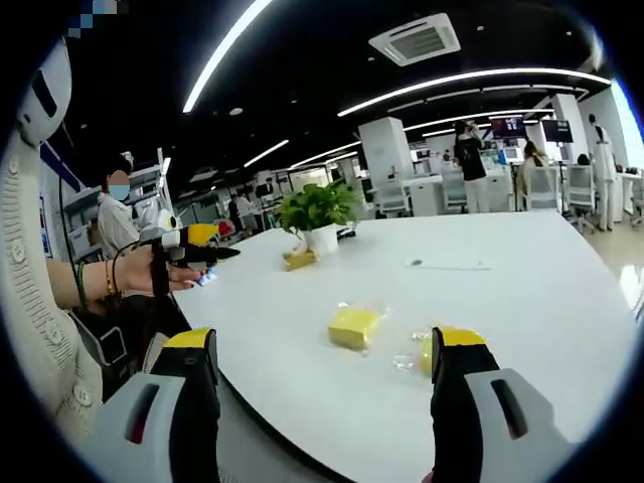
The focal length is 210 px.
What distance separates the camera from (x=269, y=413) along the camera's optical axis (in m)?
0.255

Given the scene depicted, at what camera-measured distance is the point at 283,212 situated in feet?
3.106

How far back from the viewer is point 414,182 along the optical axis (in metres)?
3.097

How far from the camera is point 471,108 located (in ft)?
14.215

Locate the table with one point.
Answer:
[524, 302]

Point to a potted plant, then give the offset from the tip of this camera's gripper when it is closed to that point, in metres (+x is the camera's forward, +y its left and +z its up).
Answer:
[317, 216], offset (0.770, 0.038, 0.144)

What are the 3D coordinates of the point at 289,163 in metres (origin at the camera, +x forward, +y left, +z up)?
(5.712, 0.978, 2.103)

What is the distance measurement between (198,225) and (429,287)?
0.532m

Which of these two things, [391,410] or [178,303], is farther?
[178,303]

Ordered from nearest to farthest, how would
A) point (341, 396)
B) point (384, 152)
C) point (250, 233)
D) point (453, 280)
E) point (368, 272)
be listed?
point (341, 396), point (453, 280), point (368, 272), point (384, 152), point (250, 233)

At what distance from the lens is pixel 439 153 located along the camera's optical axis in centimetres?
553.2

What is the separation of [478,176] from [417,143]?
14.548ft

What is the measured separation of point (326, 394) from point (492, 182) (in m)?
3.241

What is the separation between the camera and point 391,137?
210.38 inches

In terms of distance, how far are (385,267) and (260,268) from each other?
2.094ft

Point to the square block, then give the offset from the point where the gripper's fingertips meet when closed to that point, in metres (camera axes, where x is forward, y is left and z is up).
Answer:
(353, 327), offset (0.256, -0.046, -0.119)

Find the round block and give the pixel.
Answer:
(421,352)

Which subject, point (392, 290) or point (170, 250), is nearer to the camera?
point (170, 250)

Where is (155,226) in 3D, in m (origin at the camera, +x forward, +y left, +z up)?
(0.285, 0.294, 0.019)

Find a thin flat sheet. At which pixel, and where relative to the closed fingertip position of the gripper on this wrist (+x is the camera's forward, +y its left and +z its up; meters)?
(447, 266), offset (0.440, -0.366, -0.032)

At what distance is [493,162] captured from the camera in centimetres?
386.7

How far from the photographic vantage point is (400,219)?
1.216m
